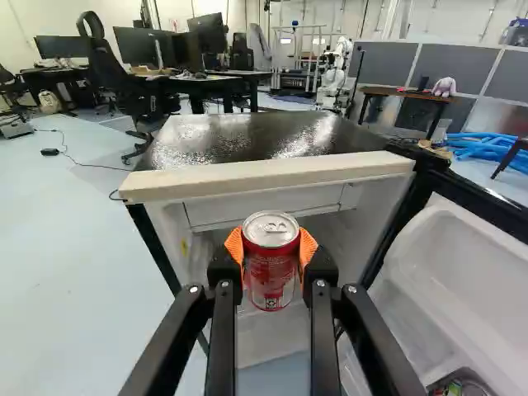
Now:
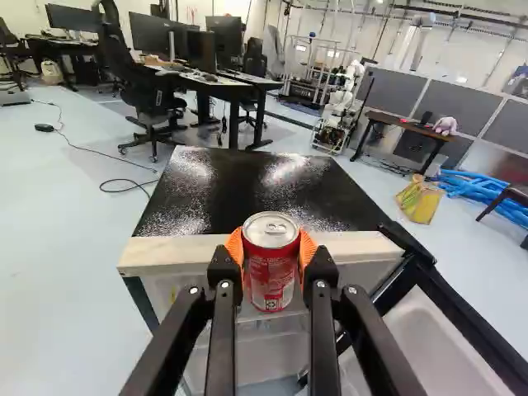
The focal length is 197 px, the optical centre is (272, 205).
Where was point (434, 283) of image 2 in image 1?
[451, 182]
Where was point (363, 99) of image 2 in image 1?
[355, 75]
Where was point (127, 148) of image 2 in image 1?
[130, 158]
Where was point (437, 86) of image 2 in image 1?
[430, 49]
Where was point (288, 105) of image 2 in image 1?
[281, 98]
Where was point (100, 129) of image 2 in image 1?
[102, 146]
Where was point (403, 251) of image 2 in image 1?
[413, 162]
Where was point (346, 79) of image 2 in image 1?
[335, 56]
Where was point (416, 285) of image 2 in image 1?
[433, 193]
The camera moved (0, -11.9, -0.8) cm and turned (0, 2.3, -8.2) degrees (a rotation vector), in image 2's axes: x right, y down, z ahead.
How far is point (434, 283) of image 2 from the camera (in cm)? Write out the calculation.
In image 1: (451, 182)
Lens distortion: small
Corrected for the turn = (451, 182) rotated by (0, -2.3, 8.2) degrees = (438, 207)
Shift in y = 207 - 283 = -76 px
Pixels from centre = 207 - 205 = 2 px
Depth = (focal length * move down - pixels from centre * move ahead) / shift = (197 * (-11.9) - 2 * (-0.8)) / (-76) = (-2344.3 - (-1.6)) / (-76) = -2342.7 / (-76) = 30.8 cm
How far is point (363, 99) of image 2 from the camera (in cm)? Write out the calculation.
In image 1: (355, 75)
Lens distortion: small
Corrected for the turn = (355, 75) rotated by (0, -2.3, 8.2) degrees = (363, 90)
Shift in y = 90 - 99 = -9 px, too small to triangulate
Estimated depth ≈ 276.6 cm
